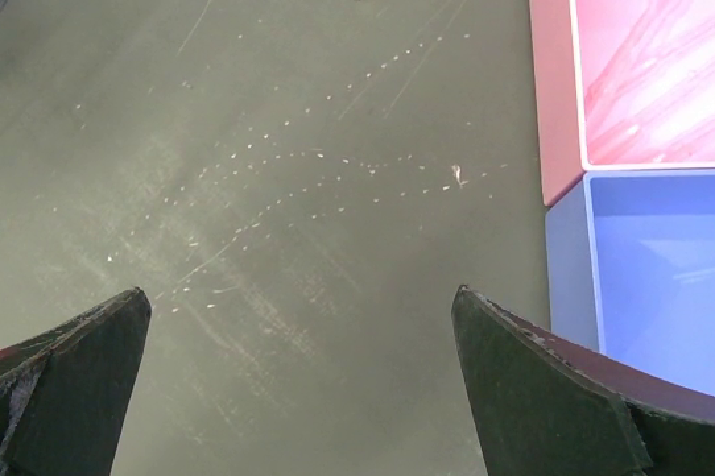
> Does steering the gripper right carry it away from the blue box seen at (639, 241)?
No
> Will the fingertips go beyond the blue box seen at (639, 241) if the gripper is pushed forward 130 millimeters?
Yes
